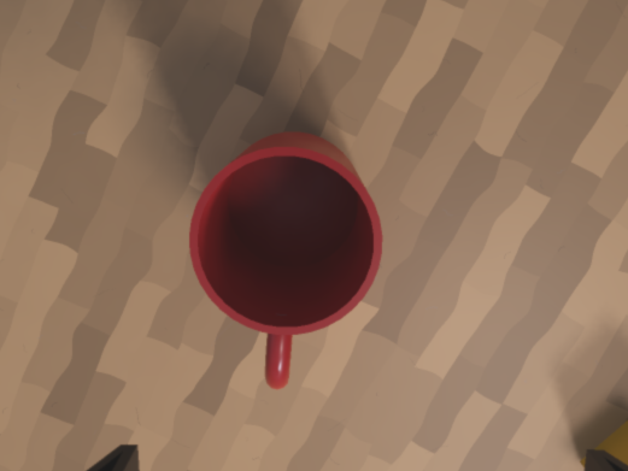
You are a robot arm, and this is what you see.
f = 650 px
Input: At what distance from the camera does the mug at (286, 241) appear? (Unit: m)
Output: Its depth is about 0.315m.
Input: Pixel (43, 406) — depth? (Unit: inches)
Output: I'd estimate 13.3in.
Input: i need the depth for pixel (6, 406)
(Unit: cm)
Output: The camera is 33.7cm from pixel (6, 406).
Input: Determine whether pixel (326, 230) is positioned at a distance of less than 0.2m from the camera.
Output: No.
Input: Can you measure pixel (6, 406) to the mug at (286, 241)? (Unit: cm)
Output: That's roughly 17.2cm.
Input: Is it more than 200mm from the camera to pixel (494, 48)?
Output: Yes.
